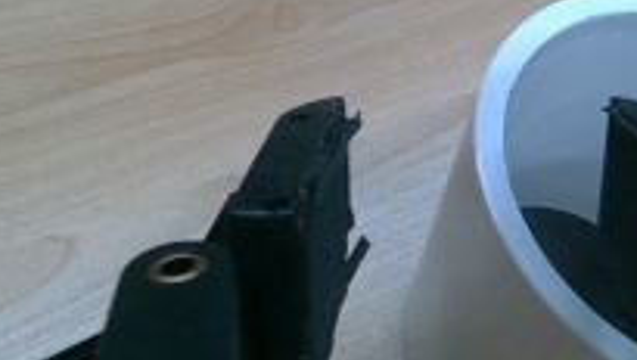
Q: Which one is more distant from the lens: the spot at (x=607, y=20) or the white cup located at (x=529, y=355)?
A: The spot at (x=607, y=20) is the farther one.
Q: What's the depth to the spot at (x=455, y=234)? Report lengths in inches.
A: Looks like 4 in.
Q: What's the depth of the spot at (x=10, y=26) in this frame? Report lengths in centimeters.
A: Close to 24 cm.
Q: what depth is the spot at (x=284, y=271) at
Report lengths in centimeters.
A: I'd estimate 8 cm.
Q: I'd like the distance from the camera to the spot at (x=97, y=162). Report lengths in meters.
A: The depth is 0.22 m.
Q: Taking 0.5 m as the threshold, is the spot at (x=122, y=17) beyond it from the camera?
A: no
